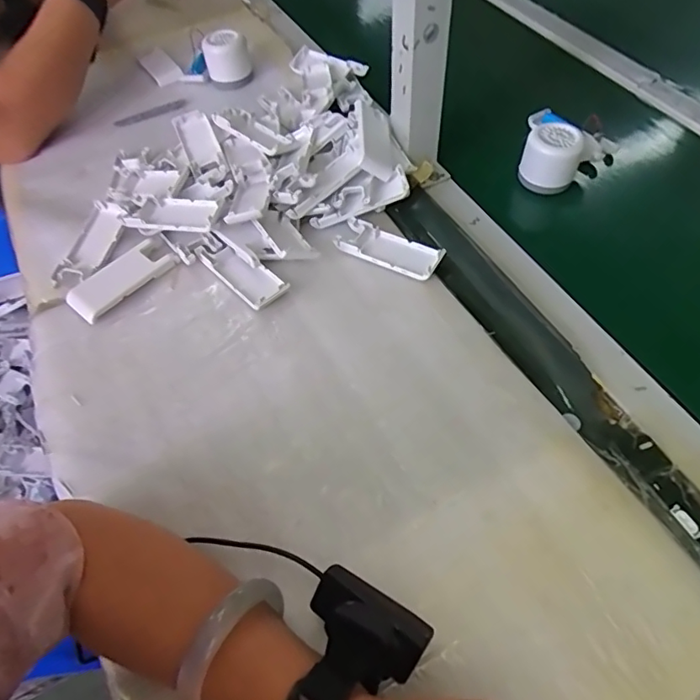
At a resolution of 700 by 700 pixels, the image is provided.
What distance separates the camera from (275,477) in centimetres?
38.3

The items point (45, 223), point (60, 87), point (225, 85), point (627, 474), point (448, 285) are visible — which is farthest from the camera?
point (225, 85)

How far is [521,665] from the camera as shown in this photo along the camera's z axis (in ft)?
1.002

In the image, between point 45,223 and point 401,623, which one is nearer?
point 401,623

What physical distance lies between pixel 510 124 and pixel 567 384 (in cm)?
52.2

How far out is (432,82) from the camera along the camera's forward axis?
1.681 ft

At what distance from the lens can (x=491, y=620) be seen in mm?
320

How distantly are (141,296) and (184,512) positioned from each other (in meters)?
0.220

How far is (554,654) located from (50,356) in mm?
445

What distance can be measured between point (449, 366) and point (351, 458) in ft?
0.374

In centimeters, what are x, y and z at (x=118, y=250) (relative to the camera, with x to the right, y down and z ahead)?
(-22.5, -9.7, 50.1)

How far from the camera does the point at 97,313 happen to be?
468 millimetres

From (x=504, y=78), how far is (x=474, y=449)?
58.5cm

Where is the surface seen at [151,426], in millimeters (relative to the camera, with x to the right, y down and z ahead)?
(-157, 61, 408)

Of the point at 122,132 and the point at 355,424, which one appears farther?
the point at 122,132

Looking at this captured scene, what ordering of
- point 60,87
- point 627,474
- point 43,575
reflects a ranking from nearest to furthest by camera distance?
point 43,575, point 627,474, point 60,87

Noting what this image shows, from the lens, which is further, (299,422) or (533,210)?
(533,210)

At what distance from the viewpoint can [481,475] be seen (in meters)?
0.373

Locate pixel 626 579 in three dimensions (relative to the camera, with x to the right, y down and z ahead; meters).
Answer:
(0.177, 0.147, 0.331)

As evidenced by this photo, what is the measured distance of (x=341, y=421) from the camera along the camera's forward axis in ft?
1.335

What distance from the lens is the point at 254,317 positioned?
47.0cm

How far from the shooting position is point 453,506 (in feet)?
1.187
